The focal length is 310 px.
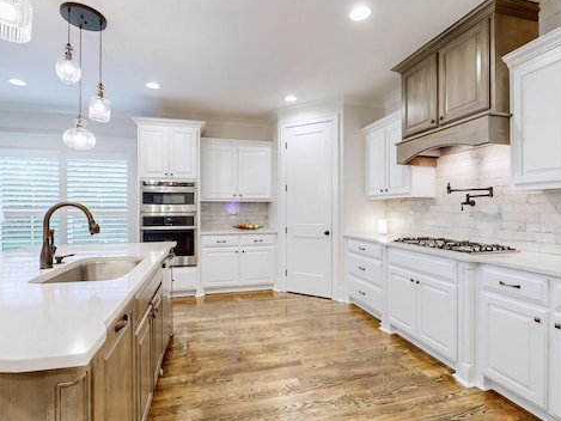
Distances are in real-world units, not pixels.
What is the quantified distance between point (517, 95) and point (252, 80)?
8.28 feet

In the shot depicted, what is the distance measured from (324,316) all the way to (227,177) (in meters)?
2.49

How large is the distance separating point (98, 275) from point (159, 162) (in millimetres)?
2492

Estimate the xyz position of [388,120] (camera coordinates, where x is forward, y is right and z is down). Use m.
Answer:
(3.53, 1.21, -1.02)

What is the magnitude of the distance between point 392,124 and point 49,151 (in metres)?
4.73

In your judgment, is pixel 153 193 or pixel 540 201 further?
pixel 153 193

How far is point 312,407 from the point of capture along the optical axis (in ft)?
6.33

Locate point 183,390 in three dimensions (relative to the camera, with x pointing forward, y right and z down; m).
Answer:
(2.09, -0.65, 1.21)

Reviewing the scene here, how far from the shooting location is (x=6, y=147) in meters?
4.37

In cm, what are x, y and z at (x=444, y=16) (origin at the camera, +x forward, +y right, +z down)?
(240, 125, -149)

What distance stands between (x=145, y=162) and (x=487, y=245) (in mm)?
3970

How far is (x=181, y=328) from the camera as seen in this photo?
3144 millimetres

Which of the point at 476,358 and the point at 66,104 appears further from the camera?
the point at 66,104

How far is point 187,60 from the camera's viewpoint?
10.2ft

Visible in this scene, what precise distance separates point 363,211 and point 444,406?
252 cm

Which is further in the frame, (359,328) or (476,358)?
(359,328)

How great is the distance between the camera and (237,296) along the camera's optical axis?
434cm

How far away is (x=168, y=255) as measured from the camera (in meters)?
2.49

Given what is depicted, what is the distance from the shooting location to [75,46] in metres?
2.77

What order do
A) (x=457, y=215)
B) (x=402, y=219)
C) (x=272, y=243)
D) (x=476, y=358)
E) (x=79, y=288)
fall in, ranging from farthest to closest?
(x=272, y=243), (x=402, y=219), (x=457, y=215), (x=476, y=358), (x=79, y=288)

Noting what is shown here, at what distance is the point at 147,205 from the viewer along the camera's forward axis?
13.7 ft

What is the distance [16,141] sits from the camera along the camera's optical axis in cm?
440

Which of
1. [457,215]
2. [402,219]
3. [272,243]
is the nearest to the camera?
[457,215]
